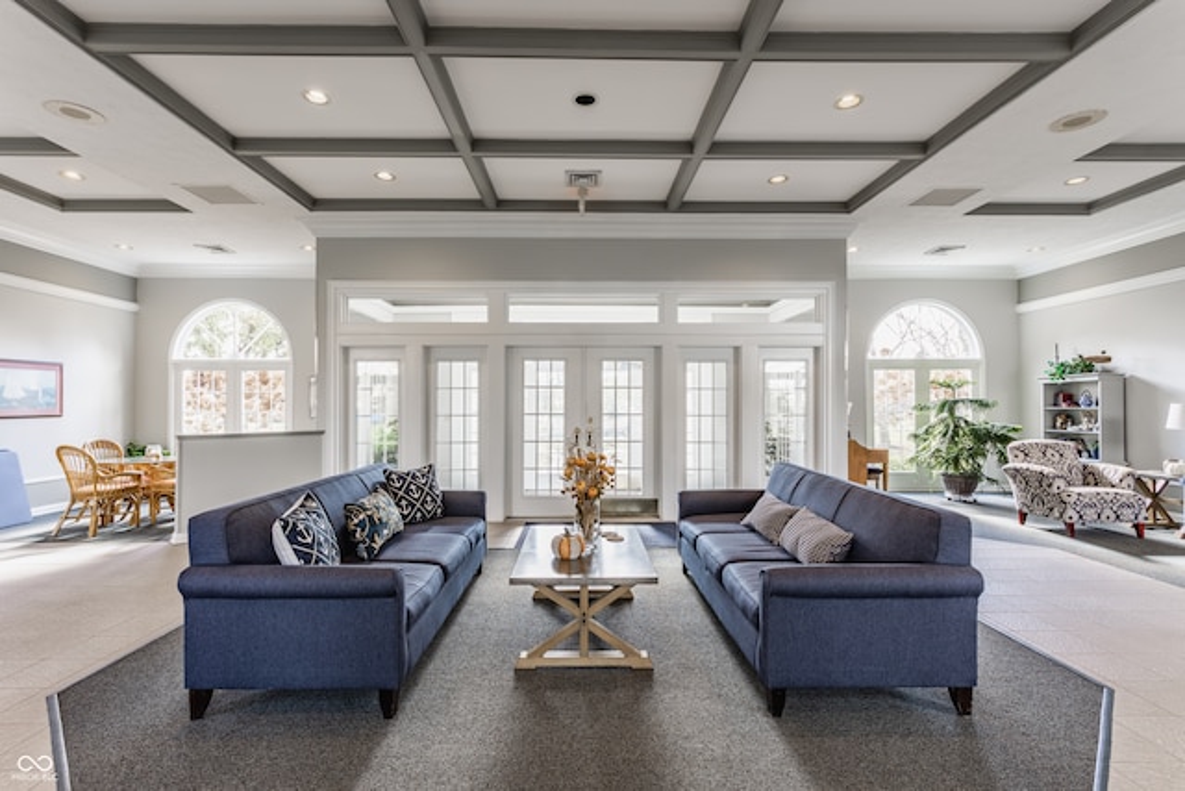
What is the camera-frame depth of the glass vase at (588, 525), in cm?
326.0
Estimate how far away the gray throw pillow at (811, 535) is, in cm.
302.7
